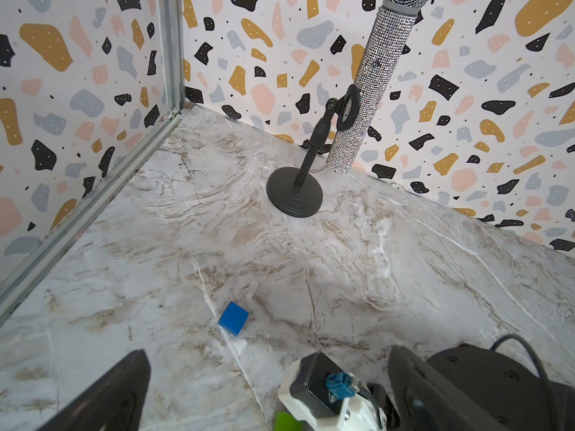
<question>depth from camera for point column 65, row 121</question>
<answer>333 millimetres</answer>
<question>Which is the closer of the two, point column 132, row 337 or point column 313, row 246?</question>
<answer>point column 132, row 337</answer>
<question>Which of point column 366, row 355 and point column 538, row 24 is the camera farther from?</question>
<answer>point column 538, row 24</answer>
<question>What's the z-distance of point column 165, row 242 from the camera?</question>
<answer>352 millimetres</answer>
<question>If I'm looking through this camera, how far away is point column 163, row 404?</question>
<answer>248 millimetres</answer>
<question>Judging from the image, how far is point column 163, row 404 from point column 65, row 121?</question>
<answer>377 millimetres</answer>
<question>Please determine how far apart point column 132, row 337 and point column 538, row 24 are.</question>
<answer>712 millimetres</answer>
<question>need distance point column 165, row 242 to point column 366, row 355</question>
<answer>332 millimetres</answer>
